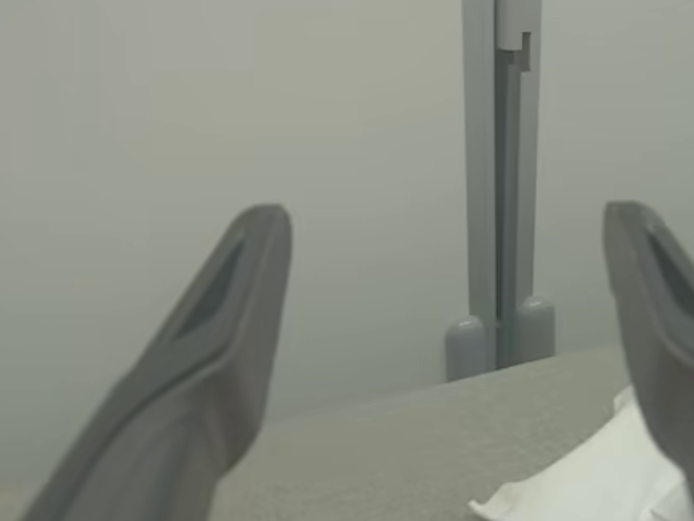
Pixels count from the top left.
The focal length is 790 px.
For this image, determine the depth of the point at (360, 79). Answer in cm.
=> 60.3 cm, roughly.
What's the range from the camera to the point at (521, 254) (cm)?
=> That's 70.9 cm.
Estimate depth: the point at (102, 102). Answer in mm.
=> Somewhere near 559 mm.
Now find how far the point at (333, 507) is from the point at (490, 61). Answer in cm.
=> About 40.6 cm, straight-line.
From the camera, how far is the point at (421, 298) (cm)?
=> Close to 69.3 cm.
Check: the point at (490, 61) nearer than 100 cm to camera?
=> Yep.
